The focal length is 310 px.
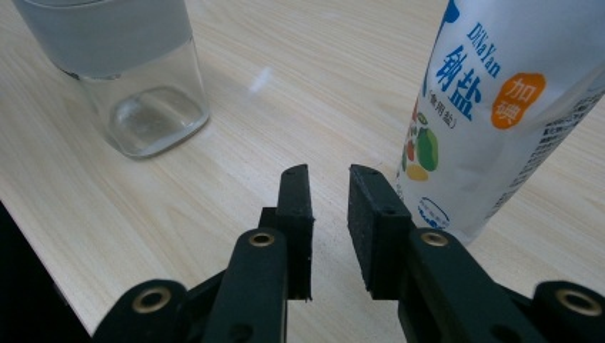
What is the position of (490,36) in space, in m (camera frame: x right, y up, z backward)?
(0.061, 0.044, -0.099)

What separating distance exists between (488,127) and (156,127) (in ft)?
0.60

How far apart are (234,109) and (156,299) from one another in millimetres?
205

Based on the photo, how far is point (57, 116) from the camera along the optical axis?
23.3 cm

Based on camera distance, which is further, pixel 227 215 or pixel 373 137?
pixel 373 137

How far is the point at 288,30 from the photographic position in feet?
1.08

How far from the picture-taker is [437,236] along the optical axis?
74 mm

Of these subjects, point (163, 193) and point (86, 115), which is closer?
point (163, 193)

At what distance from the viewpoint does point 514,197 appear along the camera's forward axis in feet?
0.68

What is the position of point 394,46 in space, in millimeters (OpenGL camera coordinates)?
(97, 130, -320)

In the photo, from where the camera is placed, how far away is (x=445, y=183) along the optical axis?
5.11 inches

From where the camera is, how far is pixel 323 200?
0.20m

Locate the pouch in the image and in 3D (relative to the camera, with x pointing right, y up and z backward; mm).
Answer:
(485, 107), at (59, 21, -99)

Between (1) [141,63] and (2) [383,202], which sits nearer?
(2) [383,202]

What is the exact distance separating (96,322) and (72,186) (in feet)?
0.30

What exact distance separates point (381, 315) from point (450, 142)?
95mm

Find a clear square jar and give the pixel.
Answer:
(147, 107)

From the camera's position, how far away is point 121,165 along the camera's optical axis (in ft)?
0.68

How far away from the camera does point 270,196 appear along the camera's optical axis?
19.9cm
